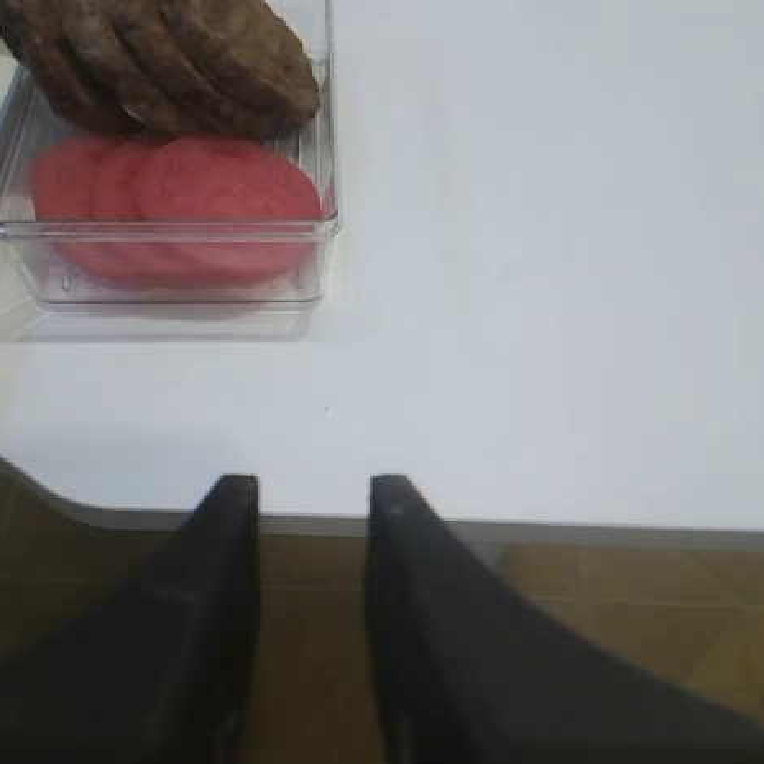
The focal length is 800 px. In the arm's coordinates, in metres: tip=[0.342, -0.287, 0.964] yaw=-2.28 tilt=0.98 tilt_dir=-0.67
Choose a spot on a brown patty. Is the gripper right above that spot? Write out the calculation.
Brown patty: at (240, 45)
Going straight down, the gripper lands at: (337, 727)
Gap right in the picture ≈ -0.039 m
Gap up in the picture ≈ 0.275 m
Picture right, in the arm's axes = (cos(yaw), sin(yaw)) = (cos(-2.28), sin(-2.28)) = (-0.651, -0.759)
Picture up, in the arm's axes = (-sin(yaw), cos(yaw)) = (0.759, -0.651)
Move = gap right · picture right + gap up · picture up = -0.039 · (-0.651, -0.759) + 0.275 · (0.759, -0.651) = (0.234, -0.149) m
Goal = tip + move = (0.342, -0.287) + (0.234, -0.149) = (0.576, -0.436) m
Length of the move = √(0.234² + (-0.149)²) = 0.277 m
Lined up (within 0.02 m)? 0.277 ≥ 0.02, so no
